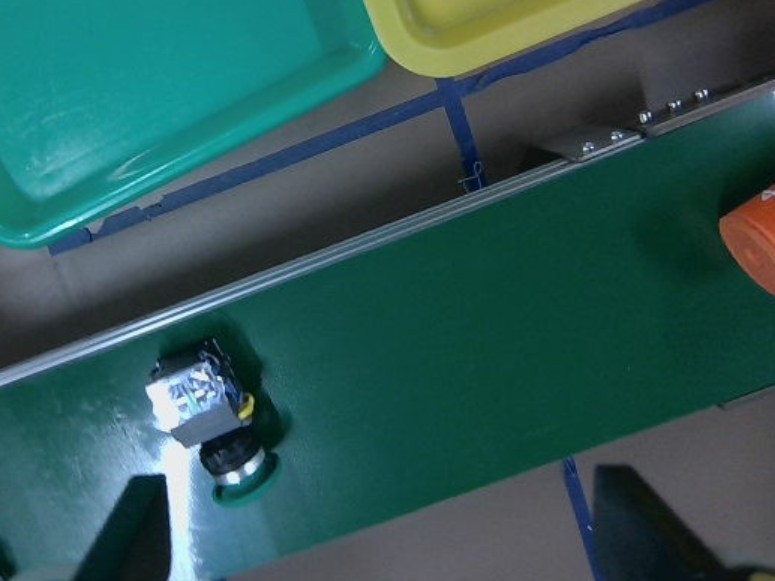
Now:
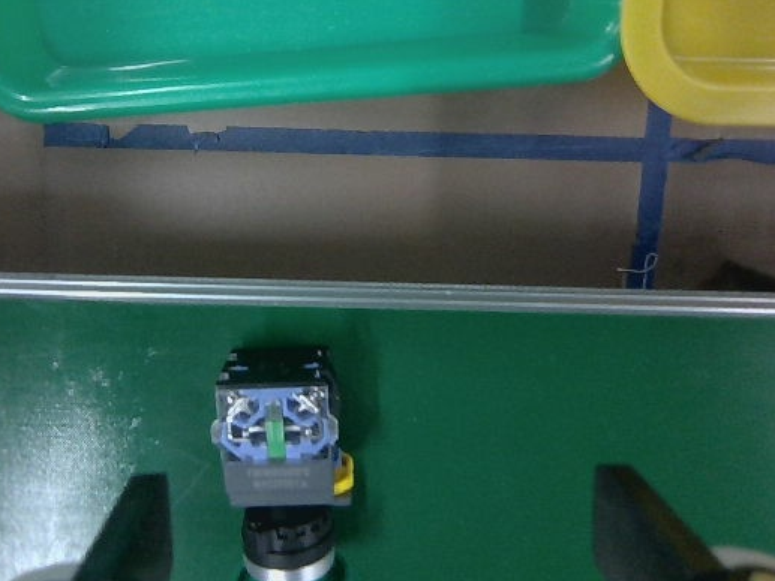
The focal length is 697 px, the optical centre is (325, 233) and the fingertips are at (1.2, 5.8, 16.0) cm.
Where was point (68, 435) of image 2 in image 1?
[85, 447]
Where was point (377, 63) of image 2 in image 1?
[236, 122]
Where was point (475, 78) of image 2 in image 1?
[302, 106]
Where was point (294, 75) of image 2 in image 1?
[185, 153]
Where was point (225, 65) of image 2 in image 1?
[142, 160]
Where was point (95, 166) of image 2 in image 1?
[90, 256]
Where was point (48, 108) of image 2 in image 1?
[43, 234]
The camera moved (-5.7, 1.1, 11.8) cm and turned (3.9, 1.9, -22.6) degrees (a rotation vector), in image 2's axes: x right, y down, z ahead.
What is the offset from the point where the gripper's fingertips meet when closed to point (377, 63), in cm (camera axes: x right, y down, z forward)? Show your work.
Same point in image 1: (236, 122)
Lens distortion: small
With the camera's turn undone = (236, 122) rotated by (-3.9, -1.9, 22.6) degrees = (254, 139)
Parallax in x = 254 - 377 = -123 px
Pixels from centre = 254 - 325 = -71 px
Depth = (focal length * move right - pixels from centre * move ahead) / parallax = (697 * (-5.7) - (-71) * 11.8) / (-123) = (-3972.9 - (-837.8)) / (-123) = -3135.1 / (-123) = 25.5 cm
Right of the camera = (x - centre x) * depth / focal length = (377 - 325) * 25.5 / 697 = 1.9 cm
Down from the camera = (y - centre y) * depth / focal length = (63 - 233) * 25.5 / 697 = -6.2 cm
Offset = (right, down, depth) - fingertips = (1.9, -6.2, 25.5) - (1.2, 5.8, 16.0) = (0.7, -12.0, 9.5) cm
Would the fingertips close on that exact spot? no
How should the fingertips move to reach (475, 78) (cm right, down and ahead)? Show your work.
Same point in image 1: (302, 106)
Lens distortion: small
With the camera's turn undone = (302, 106) rotated by (-3.9, -1.9, 22.6) degrees = (321, 150)
Parallax in x = 321 - 475 = -154 px
Pixels from centre = 321 - 325 = -4 px
Depth = (focal length * move right - pixels from centre * move ahead) / parallax = (697 * (-5.7) - (-4) * 11.8) / (-154) = (-3972.9 - (-47.2)) / (-154) = -3925.7 / (-154) = 25.5 cm
Right of the camera = (x - centre x) * depth / focal length = (475 - 325) * 25.5 / 697 = 5.5 cm
Down from the camera = (y - centre y) * depth / focal length = (78 - 233) * 25.5 / 697 = -5.7 cm
Offset = (right, down, depth) - fingertips = (5.5, -5.7, 25.5) - (1.2, 5.8, 16.0) = (4.3, -11.5, 9.5) cm
Would the fingertips close on that exact spot? no
